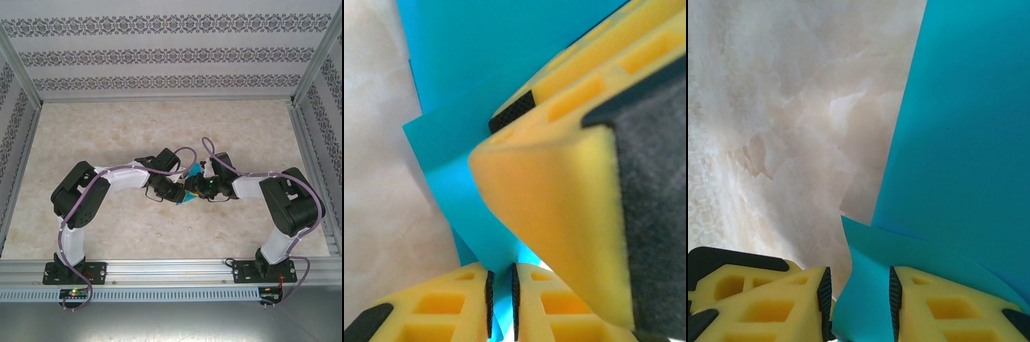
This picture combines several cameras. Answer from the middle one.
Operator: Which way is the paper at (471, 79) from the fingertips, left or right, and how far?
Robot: 0.4 inches left
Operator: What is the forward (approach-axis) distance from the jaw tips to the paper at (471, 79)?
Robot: 0.7 inches
